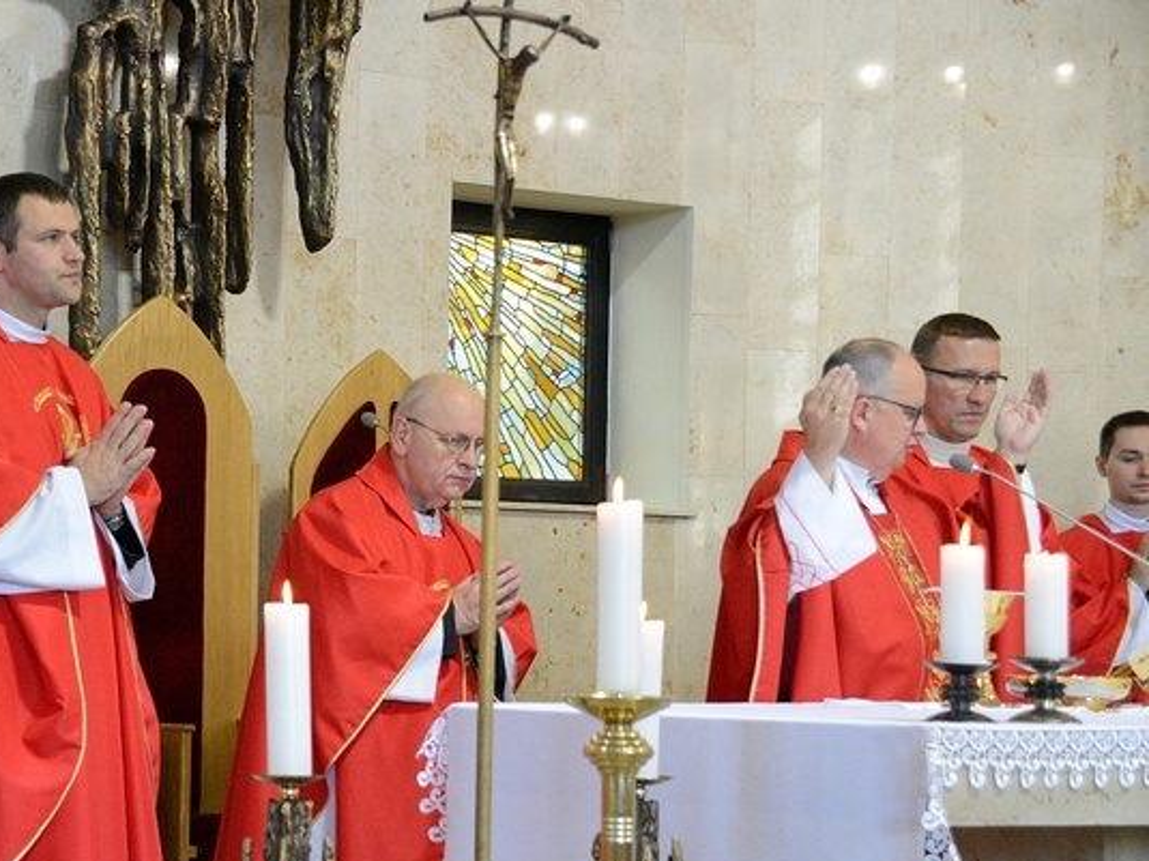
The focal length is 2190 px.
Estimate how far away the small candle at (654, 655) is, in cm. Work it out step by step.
Edge pixels: (646, 605), (644, 695)
Physical span ≈ 14.2 cm
Span in pixels = √((646 − 644)² + (695 − 605)²) = 90 px
Depth = focal length × physical span / span in pixels = 2190 × 14.2 / 90 = 345.5 cm
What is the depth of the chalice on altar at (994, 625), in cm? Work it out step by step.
Edge pixels: (1003, 590), (981, 705)
Physical span ≈ 21.6 cm
Span in pixels = √((1003 − 981)² + (705 − 590)²) = 117 px
Depth = focal length × physical span / span in pixels = 2190 × 21.6 / 117 = 404.3 cm
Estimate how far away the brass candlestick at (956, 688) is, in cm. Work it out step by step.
Edge pixels: (928, 719), (992, 719)
Physical span ≈ 10.8 cm
Span in pixels = 992 − 928 = 64 px
Depth = focal length × physical span / span in pixels = 2190 × 10.8 / 64 = 369.6 cm
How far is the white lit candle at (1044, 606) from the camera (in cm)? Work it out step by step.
Edge pixels: (1046, 550), (1046, 660)
Physical span ≈ 18.3 cm
Span in pixels = 660 − 550 = 110 px
Depth = focal length × physical span / span in pixels = 2190 × 18.3 / 110 = 364.3 cm
